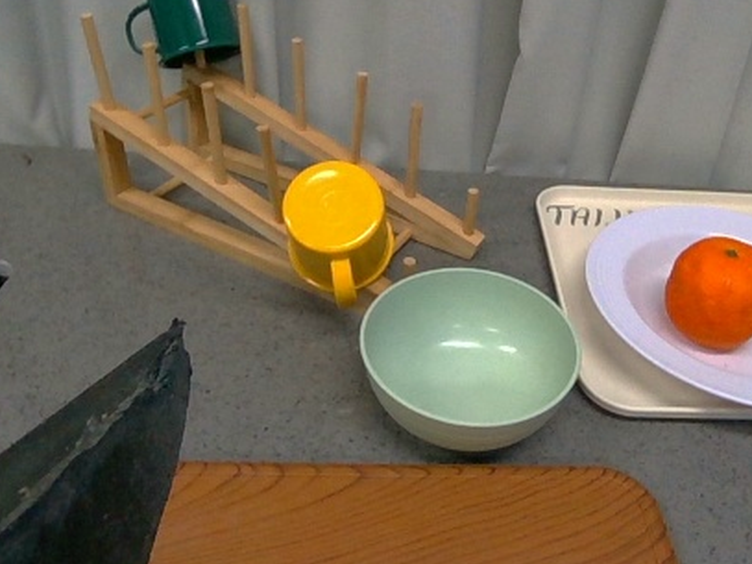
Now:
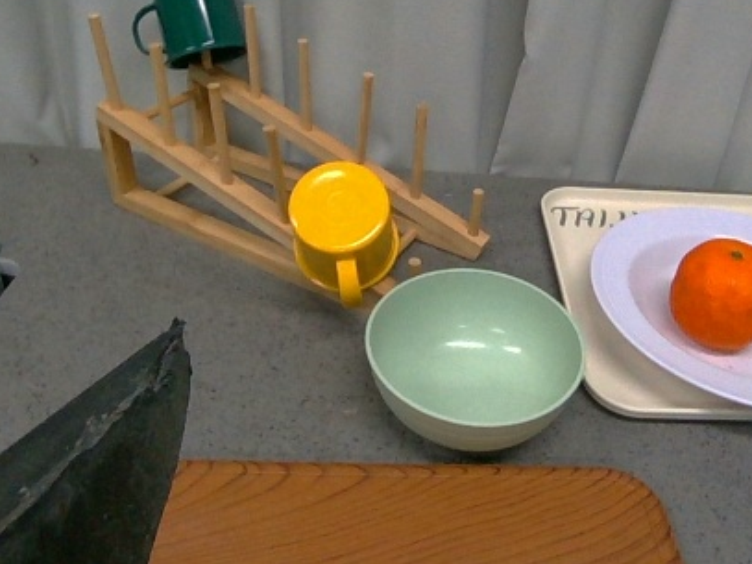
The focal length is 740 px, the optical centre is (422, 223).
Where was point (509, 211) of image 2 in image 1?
[504, 210]
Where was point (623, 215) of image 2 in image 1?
[619, 213]
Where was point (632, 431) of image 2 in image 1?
[628, 430]
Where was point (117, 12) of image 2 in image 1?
[110, 11]
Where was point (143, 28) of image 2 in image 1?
[136, 28]
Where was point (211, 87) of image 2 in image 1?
[205, 87]
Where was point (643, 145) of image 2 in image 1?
[639, 142]
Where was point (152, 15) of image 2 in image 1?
[145, 15]
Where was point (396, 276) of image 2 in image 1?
[390, 276]
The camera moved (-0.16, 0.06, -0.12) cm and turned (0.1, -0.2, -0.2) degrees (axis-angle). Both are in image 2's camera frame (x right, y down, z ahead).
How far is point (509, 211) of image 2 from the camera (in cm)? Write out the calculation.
In image 1: (504, 210)
Lens distortion: small
Corrected for the turn = (504, 210) rotated by (-0.1, 0.2, 0.2) degrees = (507, 212)
Shift in x = 507 - 509 = -2 px, too small to triangulate
Depth ≈ 69.5 cm
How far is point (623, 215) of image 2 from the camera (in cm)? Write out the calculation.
In image 1: (619, 213)
Lens distortion: small
Corrected for the turn = (619, 213) rotated by (-0.1, 0.2, 0.2) degrees = (622, 215)
Shift in x = 622 - 623 = -1 px, too small to triangulate
Depth ≈ 69.6 cm
